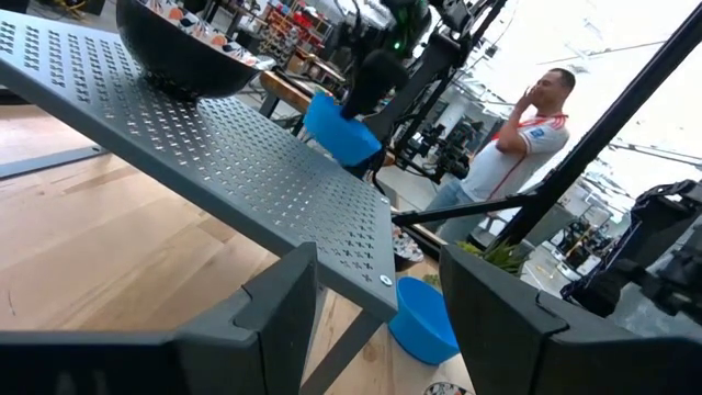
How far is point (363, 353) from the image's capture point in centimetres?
39.2

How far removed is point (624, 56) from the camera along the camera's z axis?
3.56 meters

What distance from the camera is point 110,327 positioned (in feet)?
0.81

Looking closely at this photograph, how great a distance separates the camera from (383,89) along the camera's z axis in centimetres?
51.4

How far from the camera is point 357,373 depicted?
0.36m

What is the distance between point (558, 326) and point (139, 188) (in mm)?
438

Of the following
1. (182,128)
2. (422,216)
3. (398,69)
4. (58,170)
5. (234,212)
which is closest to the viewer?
(234,212)

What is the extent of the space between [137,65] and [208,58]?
0.303ft

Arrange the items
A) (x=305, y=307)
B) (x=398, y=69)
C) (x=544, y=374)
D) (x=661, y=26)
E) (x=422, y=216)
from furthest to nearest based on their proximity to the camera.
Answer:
1. (x=661, y=26)
2. (x=422, y=216)
3. (x=398, y=69)
4. (x=305, y=307)
5. (x=544, y=374)

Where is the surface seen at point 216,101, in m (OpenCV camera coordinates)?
(-0.139, -0.100, 0.358)

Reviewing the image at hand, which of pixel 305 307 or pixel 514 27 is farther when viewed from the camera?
pixel 514 27

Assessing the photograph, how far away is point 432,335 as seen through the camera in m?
0.42

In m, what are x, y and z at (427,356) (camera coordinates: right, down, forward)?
(0.091, 0.193, 0.439)

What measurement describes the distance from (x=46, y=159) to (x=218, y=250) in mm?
187

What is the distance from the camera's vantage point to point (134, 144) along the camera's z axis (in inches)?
8.17

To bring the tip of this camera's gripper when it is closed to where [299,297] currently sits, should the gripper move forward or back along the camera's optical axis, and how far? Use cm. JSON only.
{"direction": "back", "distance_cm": 3.1}

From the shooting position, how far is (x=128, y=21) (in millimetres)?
257

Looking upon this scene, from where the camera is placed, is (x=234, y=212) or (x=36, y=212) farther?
(x=36, y=212)

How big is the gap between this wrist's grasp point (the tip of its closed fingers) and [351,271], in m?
0.12

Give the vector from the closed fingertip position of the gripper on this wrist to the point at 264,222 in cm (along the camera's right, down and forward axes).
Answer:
(-6.5, -0.6, 10.7)

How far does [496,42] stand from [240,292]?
14.648ft

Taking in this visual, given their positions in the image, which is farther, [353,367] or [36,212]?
[353,367]

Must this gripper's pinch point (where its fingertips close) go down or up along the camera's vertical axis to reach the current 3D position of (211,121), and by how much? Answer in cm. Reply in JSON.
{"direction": "up", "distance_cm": 8.7}

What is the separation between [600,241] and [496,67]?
2.12 metres

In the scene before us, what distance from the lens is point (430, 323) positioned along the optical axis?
0.52m

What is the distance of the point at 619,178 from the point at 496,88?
1.64 metres

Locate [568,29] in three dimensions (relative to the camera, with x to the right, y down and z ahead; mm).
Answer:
(2254, -1799, 3689)
